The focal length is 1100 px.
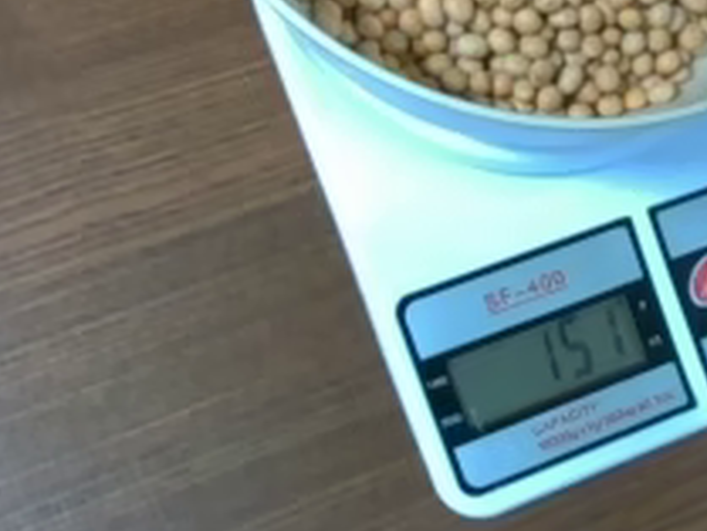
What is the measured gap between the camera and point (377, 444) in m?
0.305

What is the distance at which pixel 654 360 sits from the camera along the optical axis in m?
0.291

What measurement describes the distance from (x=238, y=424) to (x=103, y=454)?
0.113ft

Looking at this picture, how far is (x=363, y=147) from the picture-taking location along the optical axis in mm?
295

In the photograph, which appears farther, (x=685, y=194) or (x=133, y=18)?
(x=133, y=18)

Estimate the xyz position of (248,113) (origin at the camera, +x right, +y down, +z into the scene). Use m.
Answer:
(-0.027, -0.042, 0.324)

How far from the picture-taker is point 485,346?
29.2 centimetres

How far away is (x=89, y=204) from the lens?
0.321m

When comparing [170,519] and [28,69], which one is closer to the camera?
[170,519]

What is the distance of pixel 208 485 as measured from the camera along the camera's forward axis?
30.6cm

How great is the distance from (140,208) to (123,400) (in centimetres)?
5.2

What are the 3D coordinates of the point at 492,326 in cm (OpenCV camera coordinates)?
(3.7, 1.6, 29.0)

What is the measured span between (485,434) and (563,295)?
42 mm

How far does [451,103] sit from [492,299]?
0.088m

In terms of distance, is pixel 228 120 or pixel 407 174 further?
pixel 228 120

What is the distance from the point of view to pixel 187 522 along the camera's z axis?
0.304 meters

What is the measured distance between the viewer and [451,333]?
0.290 metres

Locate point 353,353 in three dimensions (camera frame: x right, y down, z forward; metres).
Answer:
(0.001, 0.024, 0.310)

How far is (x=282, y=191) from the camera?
12.58 inches

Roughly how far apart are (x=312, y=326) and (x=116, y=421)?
5.5 centimetres

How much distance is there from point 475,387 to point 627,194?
0.218 feet
